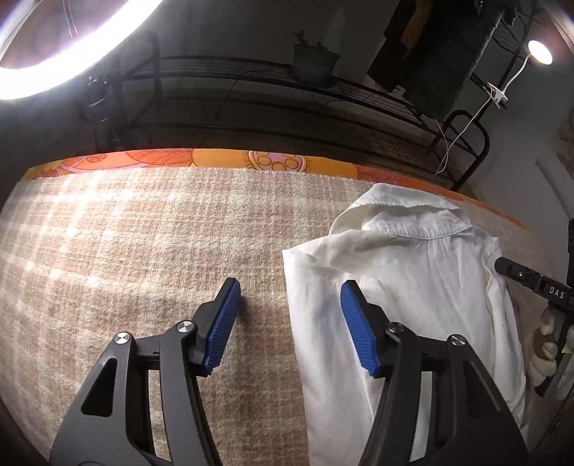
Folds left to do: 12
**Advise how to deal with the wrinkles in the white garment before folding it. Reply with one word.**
Smooth

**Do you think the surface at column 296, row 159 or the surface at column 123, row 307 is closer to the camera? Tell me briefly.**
The surface at column 123, row 307 is nearer.

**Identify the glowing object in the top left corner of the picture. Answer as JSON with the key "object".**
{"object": "light"}

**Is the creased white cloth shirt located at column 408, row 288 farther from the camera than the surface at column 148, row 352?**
yep

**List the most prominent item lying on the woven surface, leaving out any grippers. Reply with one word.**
Shirt

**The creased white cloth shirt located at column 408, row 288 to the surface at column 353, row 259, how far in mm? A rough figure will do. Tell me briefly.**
roughly 47 millimetres

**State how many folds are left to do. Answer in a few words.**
12 folds left

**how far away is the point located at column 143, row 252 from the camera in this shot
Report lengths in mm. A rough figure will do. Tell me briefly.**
It's 116 millimetres away.

